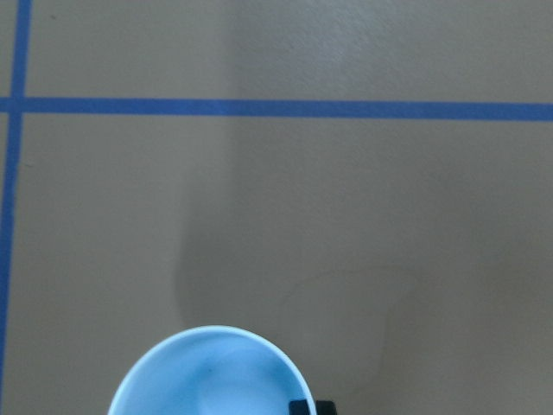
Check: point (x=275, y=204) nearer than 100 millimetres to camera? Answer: No.
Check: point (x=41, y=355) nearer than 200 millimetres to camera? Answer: No.
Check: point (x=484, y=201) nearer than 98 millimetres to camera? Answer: No.
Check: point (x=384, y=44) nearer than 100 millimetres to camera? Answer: No.
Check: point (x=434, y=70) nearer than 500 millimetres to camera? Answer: Yes.
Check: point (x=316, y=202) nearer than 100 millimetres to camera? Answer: No.
